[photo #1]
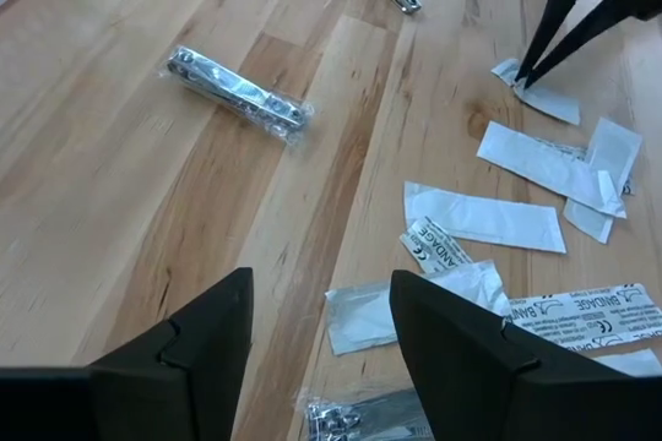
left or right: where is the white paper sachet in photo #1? right
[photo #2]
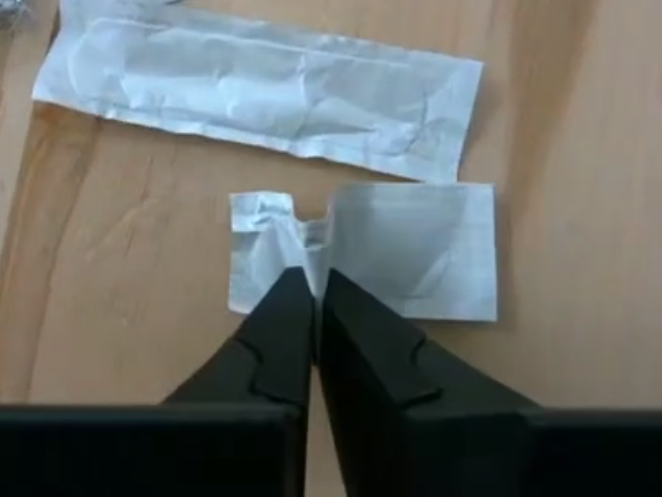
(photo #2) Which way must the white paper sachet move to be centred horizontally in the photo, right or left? right
